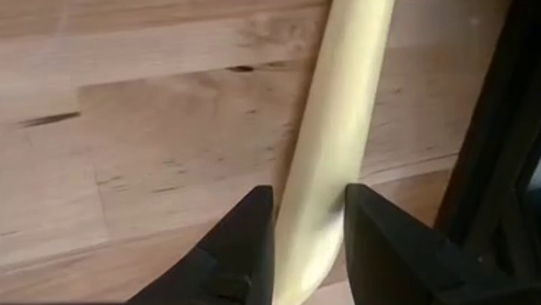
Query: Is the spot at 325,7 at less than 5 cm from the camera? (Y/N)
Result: N
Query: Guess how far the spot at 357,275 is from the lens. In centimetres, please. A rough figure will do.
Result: about 9 cm
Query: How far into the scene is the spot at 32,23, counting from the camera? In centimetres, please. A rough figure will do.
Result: about 7 cm
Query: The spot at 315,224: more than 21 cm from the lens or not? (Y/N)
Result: N
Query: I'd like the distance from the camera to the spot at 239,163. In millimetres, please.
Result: about 109 mm
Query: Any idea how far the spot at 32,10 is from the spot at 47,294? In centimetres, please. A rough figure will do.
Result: about 7 cm
